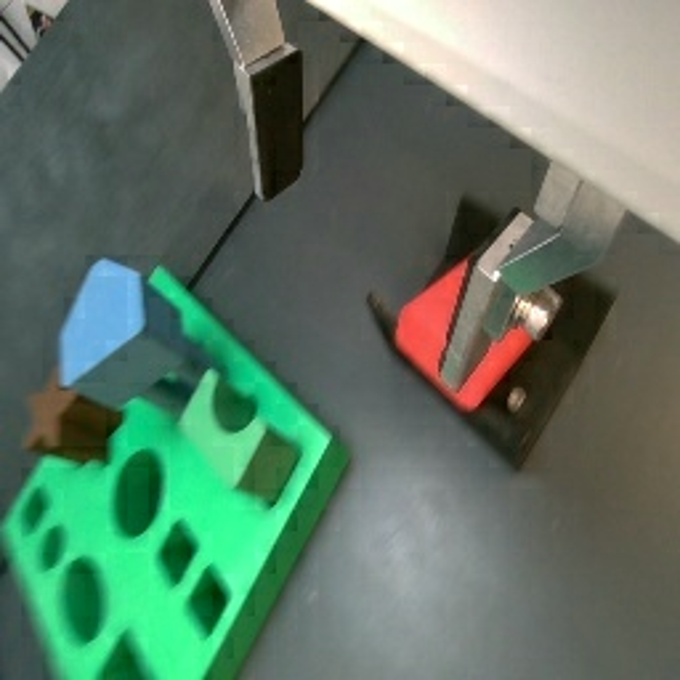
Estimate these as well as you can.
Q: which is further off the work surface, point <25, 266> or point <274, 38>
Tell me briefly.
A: Of point <25, 266> and point <274, 38>, point <274, 38> is higher.
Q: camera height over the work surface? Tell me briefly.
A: The lens's height over the work surface is 321 millimeters.
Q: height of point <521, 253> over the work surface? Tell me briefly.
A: Measured up from the work surface, point <521, 253> is at 227 millimeters.
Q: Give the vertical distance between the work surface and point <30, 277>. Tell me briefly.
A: Relative to the work surface, the height of point <30, 277> is 92 millimeters.
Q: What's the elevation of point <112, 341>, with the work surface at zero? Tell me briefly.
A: Point <112, 341> is 150 millimeters above the work surface.
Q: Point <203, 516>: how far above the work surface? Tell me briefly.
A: Relative to the work surface, the height of point <203, 516> is 50 millimeters.
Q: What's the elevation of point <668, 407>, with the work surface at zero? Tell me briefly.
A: Point <668, 407> is 0 millimeters above the work surface.
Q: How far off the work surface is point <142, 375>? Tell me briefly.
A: Point <142, 375> is 122 millimeters above the work surface.
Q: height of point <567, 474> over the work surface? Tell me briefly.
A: Point <567, 474> is 0 millimeters above the work surface.
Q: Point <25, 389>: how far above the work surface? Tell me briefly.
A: Relative to the work surface, the height of point <25, 389> is 57 millimeters.
